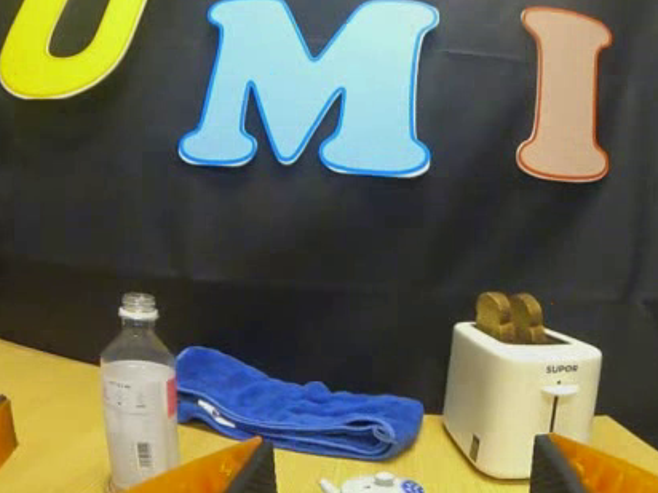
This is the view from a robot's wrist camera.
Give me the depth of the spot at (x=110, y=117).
67.7 centimeters.

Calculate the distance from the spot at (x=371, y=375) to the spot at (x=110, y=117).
55.8 centimeters.

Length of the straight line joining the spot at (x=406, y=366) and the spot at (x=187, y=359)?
29.8 centimeters.

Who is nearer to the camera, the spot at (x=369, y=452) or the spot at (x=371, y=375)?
The spot at (x=369, y=452).

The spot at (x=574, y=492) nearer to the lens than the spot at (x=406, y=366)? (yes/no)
Yes.

